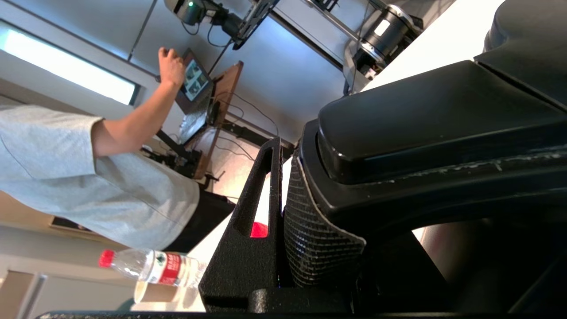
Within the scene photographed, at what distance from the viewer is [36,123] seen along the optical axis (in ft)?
2.280

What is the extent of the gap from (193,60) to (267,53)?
0.443 m

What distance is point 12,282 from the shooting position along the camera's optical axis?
5.398 ft

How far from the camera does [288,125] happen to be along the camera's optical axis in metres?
2.016

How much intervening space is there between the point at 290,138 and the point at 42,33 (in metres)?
1.506

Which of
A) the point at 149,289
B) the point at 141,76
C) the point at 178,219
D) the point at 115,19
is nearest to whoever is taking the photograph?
the point at 149,289

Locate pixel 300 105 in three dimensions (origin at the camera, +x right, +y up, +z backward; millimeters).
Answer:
(99, 393, -1895)

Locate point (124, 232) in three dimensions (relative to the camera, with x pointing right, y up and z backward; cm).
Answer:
(-52.6, -22.0, -93.2)

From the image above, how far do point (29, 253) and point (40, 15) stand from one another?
60.71 inches

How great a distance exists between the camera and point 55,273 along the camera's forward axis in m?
1.896

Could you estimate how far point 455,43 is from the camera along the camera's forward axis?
13.62 inches

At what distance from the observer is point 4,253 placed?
183.5 cm

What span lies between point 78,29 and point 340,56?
1.357m

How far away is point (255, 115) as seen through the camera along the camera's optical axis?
75.60 inches

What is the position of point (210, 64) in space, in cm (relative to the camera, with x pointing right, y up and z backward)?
(-40.4, 54.6, -153.8)

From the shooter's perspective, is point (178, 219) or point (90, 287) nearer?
point (178, 219)

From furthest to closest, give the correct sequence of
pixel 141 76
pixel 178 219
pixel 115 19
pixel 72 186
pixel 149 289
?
pixel 141 76, pixel 115 19, pixel 178 219, pixel 72 186, pixel 149 289

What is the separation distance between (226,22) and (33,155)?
805mm

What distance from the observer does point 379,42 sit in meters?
1.063

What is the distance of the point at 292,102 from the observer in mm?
1871

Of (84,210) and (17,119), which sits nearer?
(17,119)

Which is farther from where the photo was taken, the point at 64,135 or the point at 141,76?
the point at 141,76

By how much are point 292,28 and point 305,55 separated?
177 mm
